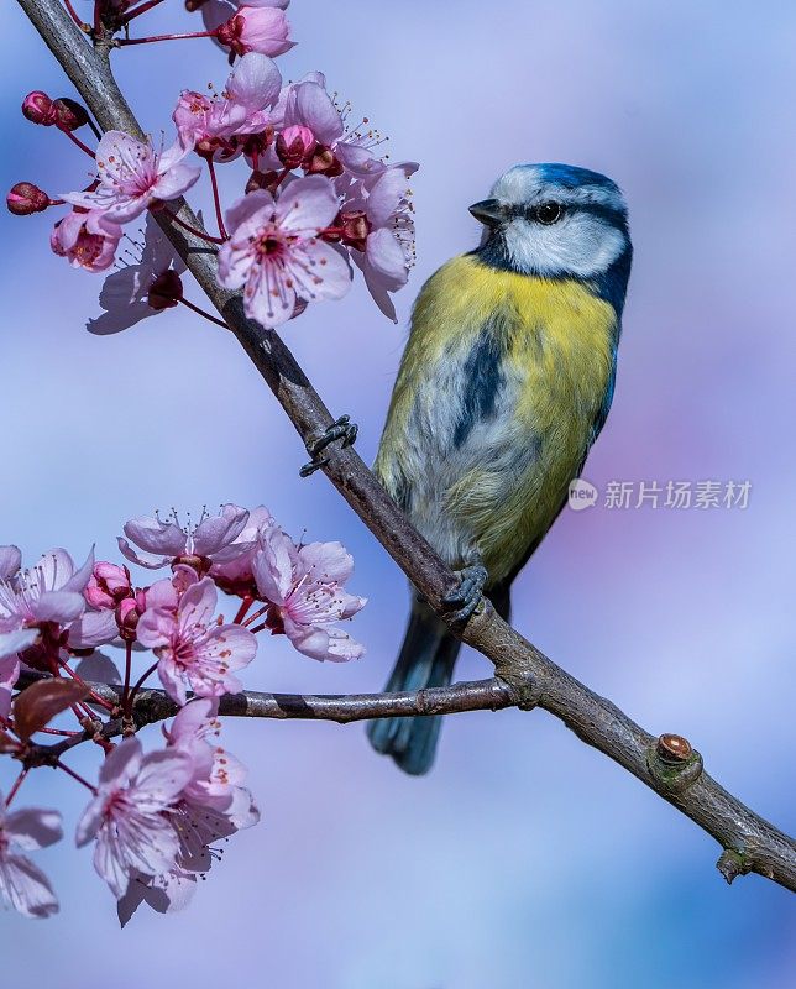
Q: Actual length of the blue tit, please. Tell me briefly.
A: Somewhere around 11.2 cm.
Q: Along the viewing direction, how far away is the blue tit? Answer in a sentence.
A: I'd say 32.8 cm.
